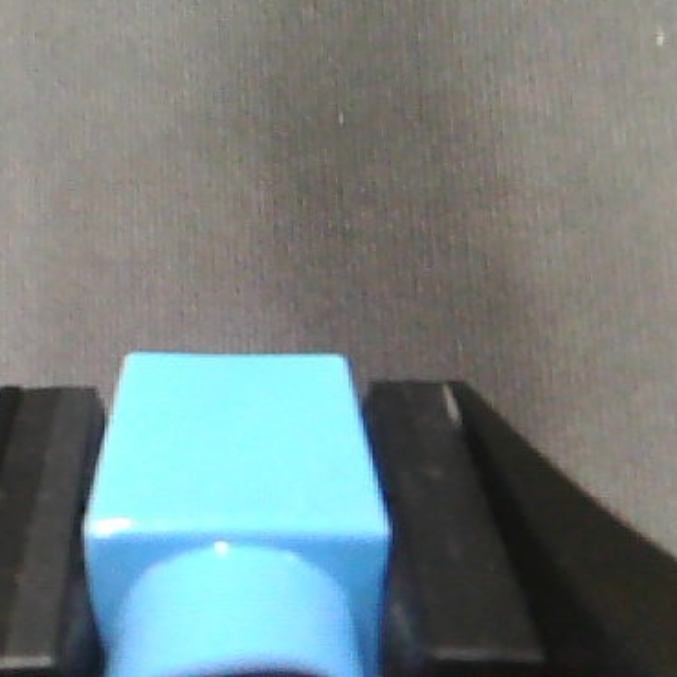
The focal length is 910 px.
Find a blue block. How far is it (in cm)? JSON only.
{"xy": [235, 529], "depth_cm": 8.1}
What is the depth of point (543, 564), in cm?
7.5
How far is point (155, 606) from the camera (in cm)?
7.9
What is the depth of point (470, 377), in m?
0.240
